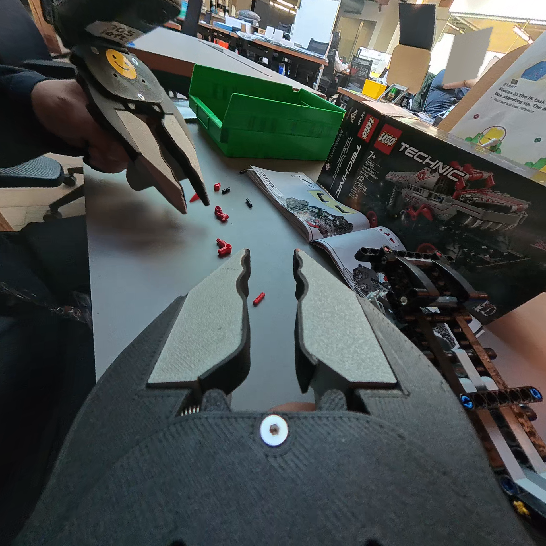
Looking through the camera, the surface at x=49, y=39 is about 108.1 inches away.
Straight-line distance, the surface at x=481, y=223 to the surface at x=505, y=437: 8.9 inches.
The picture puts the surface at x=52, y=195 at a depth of 49.8 inches.
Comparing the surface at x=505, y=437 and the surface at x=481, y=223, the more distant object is the surface at x=481, y=223.
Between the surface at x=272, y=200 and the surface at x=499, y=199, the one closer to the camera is the surface at x=499, y=199.
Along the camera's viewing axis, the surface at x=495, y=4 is 166.7 inches out.
